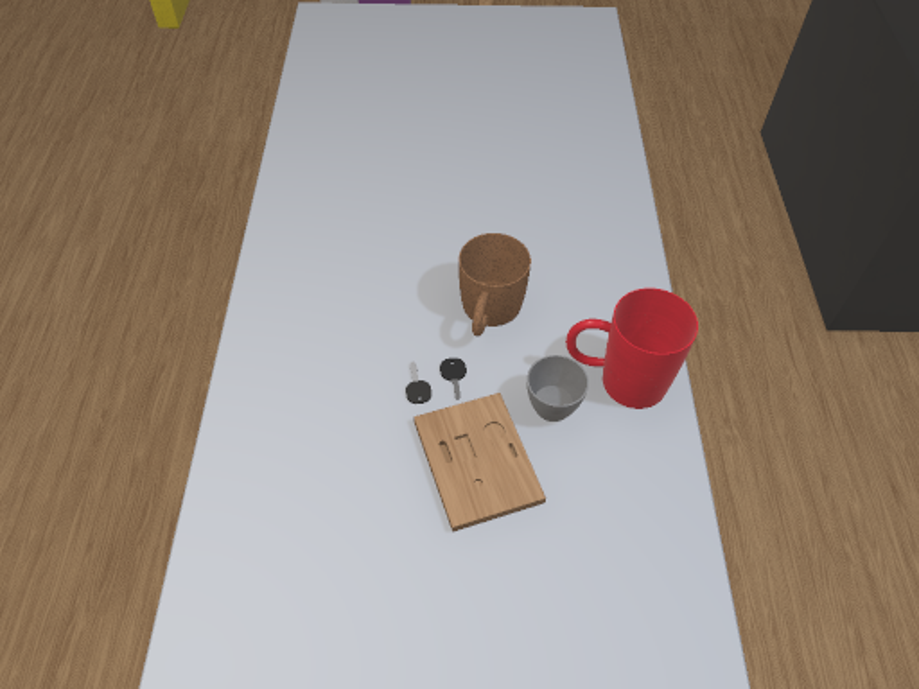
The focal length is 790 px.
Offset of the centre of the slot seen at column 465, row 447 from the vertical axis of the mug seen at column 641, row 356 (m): 0.20 m
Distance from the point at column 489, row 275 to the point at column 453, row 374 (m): 0.14 m
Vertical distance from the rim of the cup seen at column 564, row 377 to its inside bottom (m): 0.04 m
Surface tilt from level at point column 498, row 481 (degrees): 0 degrees
